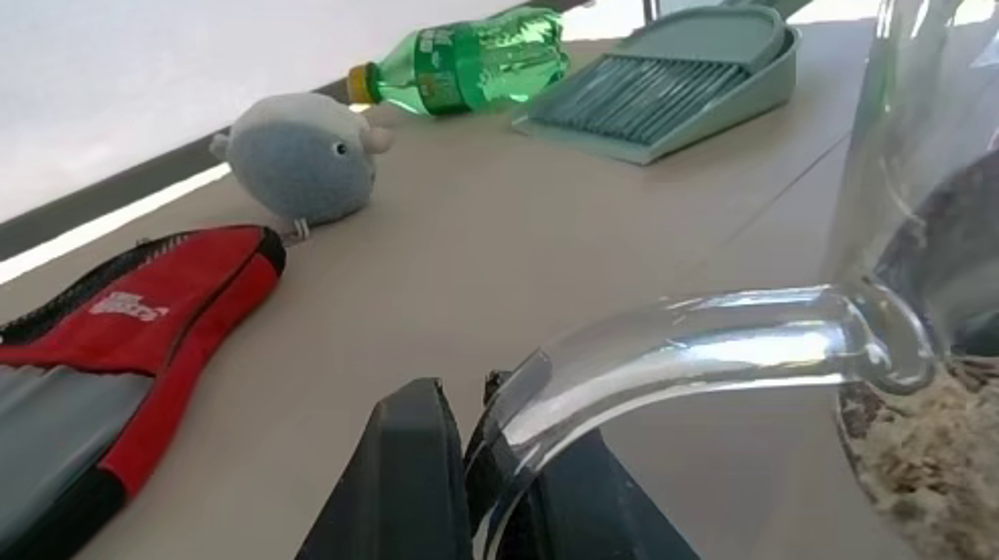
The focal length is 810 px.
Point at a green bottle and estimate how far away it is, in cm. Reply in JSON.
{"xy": [468, 57], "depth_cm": 54.8}
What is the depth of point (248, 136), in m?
0.425
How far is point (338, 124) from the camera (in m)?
0.422
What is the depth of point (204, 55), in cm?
73.3
